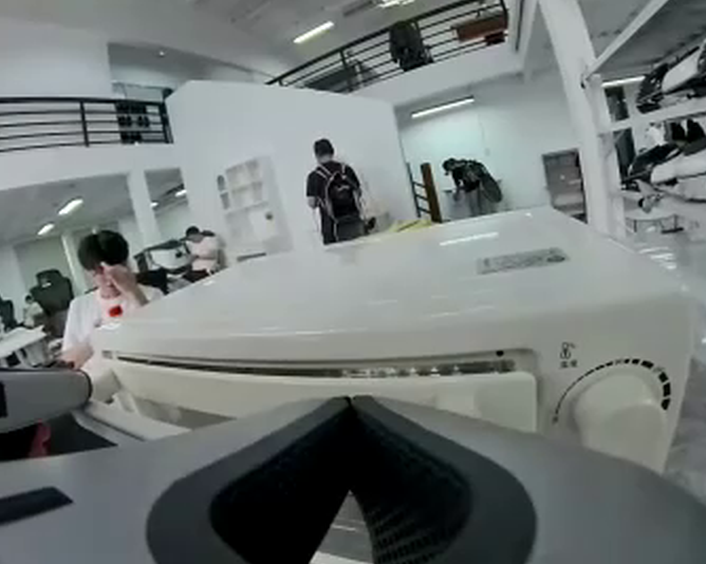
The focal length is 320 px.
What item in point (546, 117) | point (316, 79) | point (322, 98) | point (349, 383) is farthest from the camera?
point (316, 79)

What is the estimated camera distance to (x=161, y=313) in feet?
0.832

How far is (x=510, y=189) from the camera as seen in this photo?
14.218 feet

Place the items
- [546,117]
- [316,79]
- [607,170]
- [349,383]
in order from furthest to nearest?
[316,79] → [546,117] → [607,170] → [349,383]

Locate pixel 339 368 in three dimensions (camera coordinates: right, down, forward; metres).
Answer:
(-0.007, 0.042, 0.154)

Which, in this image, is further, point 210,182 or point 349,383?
point 210,182

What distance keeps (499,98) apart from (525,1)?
6.569 ft

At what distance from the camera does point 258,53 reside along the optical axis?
16.025 feet

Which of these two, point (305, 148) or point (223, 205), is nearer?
point (305, 148)

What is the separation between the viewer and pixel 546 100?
370.2 cm

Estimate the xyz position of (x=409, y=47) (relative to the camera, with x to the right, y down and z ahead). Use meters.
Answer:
(0.834, -3.448, 3.871)

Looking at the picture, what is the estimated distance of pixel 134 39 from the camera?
335.9cm

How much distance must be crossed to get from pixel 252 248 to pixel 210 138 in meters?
1.610

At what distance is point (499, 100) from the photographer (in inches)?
155.28

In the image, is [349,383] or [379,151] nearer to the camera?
[349,383]

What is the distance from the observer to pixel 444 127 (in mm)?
4388

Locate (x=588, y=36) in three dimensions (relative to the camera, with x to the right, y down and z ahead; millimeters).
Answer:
(1779, -1770, 1593)

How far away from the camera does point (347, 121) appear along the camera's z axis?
324.4 cm

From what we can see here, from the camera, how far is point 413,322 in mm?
136

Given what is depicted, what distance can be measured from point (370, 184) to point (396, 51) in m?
2.450

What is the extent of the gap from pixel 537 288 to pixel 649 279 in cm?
4.9

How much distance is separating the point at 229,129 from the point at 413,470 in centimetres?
438.4

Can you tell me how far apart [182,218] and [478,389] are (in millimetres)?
5481
